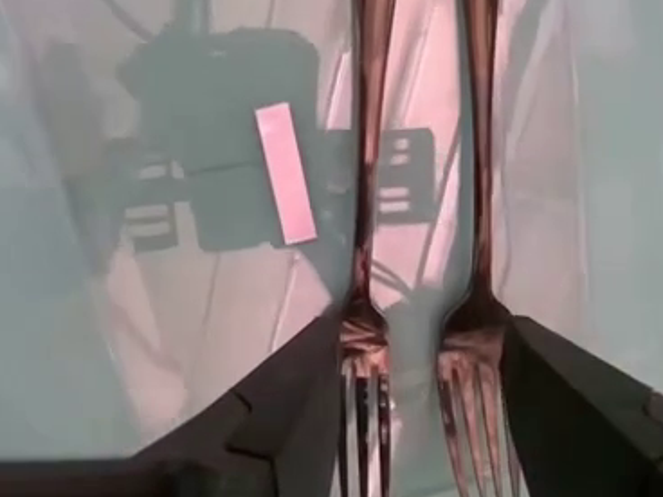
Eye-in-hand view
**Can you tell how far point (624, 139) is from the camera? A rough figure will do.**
18 cm

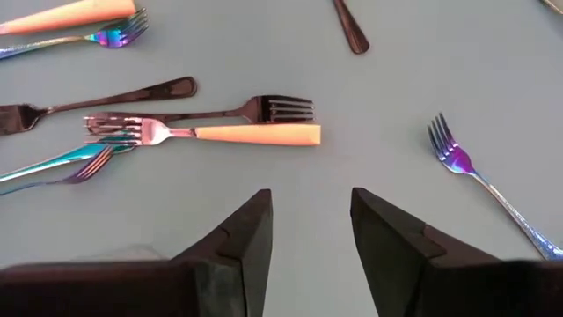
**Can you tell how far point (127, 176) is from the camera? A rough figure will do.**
26 cm

